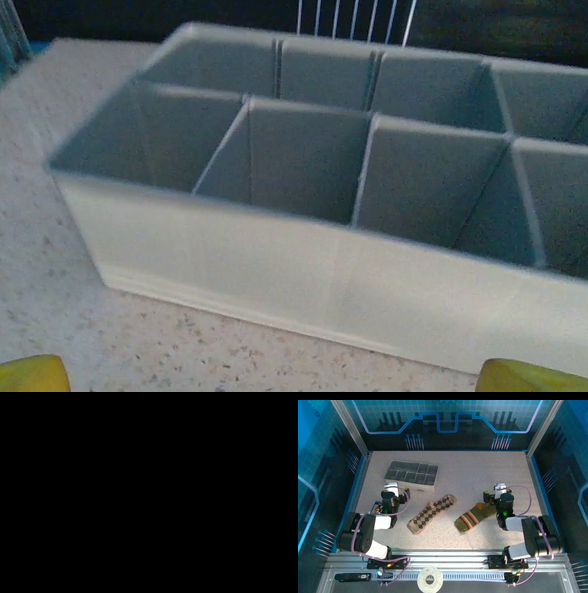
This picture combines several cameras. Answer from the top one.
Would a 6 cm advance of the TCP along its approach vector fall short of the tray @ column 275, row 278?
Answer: yes
